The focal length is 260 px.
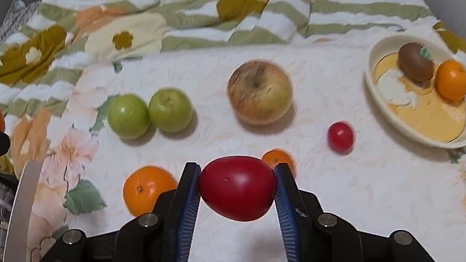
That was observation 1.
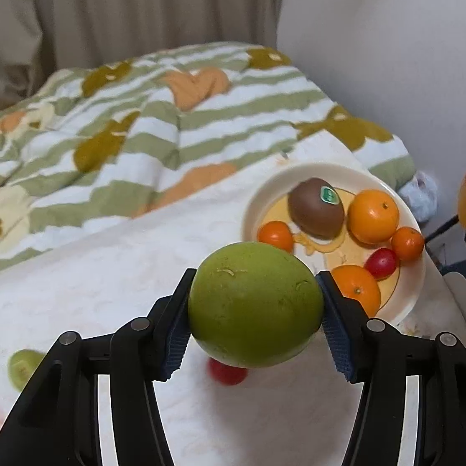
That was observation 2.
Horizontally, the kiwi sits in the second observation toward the right.
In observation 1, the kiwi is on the right.
